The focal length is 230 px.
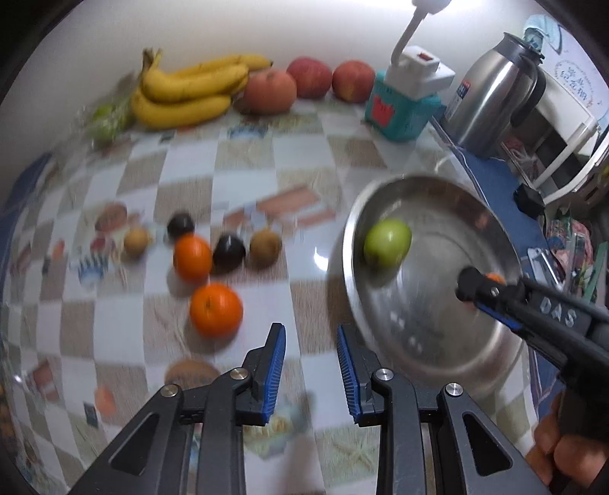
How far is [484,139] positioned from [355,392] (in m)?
0.467

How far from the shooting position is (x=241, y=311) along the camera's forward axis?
0.532ft

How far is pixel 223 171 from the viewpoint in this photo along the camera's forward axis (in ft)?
0.736

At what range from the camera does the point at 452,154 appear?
0.300 meters

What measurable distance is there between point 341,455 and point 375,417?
0.128 metres

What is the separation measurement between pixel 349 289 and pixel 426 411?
0.346ft

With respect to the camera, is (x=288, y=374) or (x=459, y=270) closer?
(x=288, y=374)

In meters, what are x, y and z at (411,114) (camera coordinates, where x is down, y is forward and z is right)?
(-0.199, 0.232, 0.132)

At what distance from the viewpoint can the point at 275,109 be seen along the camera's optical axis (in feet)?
0.844

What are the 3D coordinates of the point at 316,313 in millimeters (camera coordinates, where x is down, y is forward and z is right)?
(37, 186, 6)

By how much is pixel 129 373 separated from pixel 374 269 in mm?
241

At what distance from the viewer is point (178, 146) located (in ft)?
0.766

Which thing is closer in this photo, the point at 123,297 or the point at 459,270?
the point at 123,297

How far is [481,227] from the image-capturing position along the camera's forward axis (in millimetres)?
231

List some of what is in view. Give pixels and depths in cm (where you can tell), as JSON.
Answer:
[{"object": "steel kettle", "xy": [491, 95]}, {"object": "white lamp", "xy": [415, 81], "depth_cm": 17.5}, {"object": "bowl", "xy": [491, 354], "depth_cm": 17.8}, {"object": "green fruit", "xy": [387, 244], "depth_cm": 17.8}]

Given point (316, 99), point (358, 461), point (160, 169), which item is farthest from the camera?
point (316, 99)

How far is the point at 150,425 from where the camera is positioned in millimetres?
51

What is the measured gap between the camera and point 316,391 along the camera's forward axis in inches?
6.42
